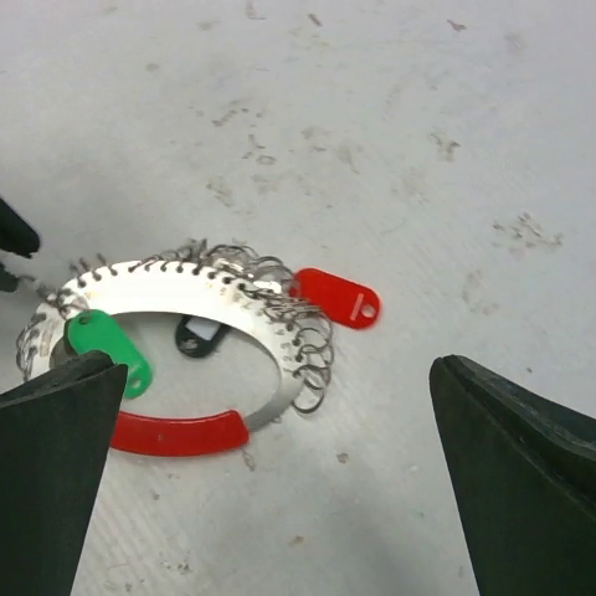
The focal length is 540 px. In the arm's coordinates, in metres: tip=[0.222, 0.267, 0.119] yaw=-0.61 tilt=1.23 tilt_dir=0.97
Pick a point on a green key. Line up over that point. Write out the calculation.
Green key: pixel (93, 329)
Going straight down, the gripper lands at: (281, 422)
Offset right in the picture ≈ -0.092 m
Offset up in the picture ≈ 0.042 m
Picture right, in the arm's axes = (cos(yaw), sin(yaw)) = (cos(-0.61), sin(-0.61)) = (0.820, -0.573)
Picture up, in the arm's axes = (-sin(yaw), cos(yaw)) = (0.573, 0.820)
Move = offset right · picture right + offset up · picture up = -0.092 · (0.820, -0.573) + 0.042 · (0.573, 0.820) = (-0.051, 0.087) m
New position = tip + move = (0.222, 0.267) + (-0.051, 0.087) = (0.171, 0.354) m
Distance to move = √((-0.051)² + 0.087²) = 0.101 m
Already lined up (within 0.02 m)? 0.101 ≥ 0.02, so no
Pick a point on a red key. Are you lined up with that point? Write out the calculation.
Red key: pixel (349, 303)
Going straight down, the gripper lands at: (281, 422)
Offset right in the picture ≈ 0.035 m
Offset up in the picture ≈ 0.060 m
Picture right, in the arm's axes = (cos(yaw), sin(yaw)) = (cos(-0.61), sin(-0.61)) = (0.820, -0.573)
Picture up, in the arm's axes = (-sin(yaw), cos(yaw)) = (0.573, 0.820)
Move = offset right · picture right + offset up · picture up = 0.035 · (0.820, -0.573) + 0.060 · (0.573, 0.820) = (0.063, 0.029) m
New position = tip + move = (0.222, 0.267) + (0.063, 0.029) = (0.285, 0.296) m
Distance to move = √(0.063² + 0.029²) = 0.069 m
Lined up (within 0.02 m)? 0.069 ≥ 0.02, so no
